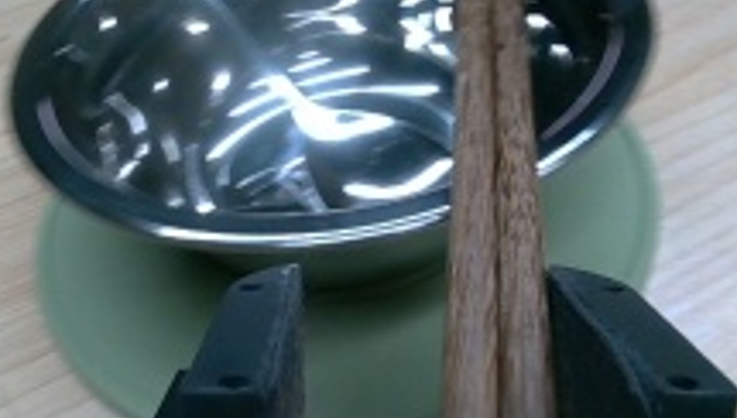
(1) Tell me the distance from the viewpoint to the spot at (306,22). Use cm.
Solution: 20.9
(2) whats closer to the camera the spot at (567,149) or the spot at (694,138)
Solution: spot at (567,149)
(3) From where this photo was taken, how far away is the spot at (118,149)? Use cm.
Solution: 16.9
